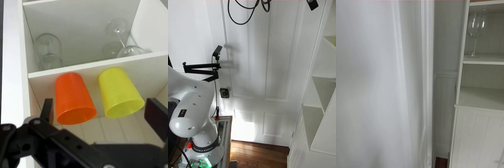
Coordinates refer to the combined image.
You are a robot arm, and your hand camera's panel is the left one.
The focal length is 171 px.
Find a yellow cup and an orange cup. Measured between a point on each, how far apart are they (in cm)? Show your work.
Yellow cup: pixel (119, 91), depth ≈ 32.6 cm
Orange cup: pixel (72, 98), depth ≈ 30.9 cm
Difference in the image plane ≈ 9.2 cm
Depth difference = 32.6 - 30.9 = 1.7 cm
Total distance = √(difference in the image plane² + depth difference²) = √(9.2² + 1.7²) = 9.4 cm
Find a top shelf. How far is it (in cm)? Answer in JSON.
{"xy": [157, 72], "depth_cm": 40.9}
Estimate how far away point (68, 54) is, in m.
0.66
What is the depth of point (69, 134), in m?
0.09
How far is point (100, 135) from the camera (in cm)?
57.4
